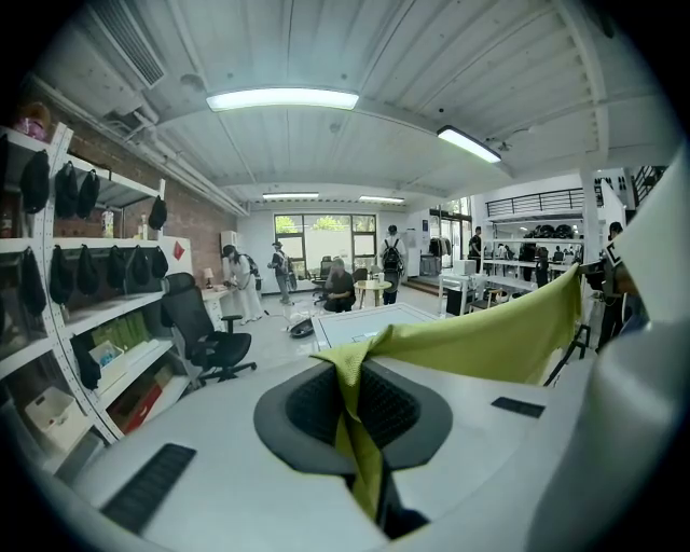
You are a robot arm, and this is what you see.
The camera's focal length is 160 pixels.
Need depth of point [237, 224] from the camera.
roughly 6.2m
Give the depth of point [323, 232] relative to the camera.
roughly 7.3m
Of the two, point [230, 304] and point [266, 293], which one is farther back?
point [266, 293]
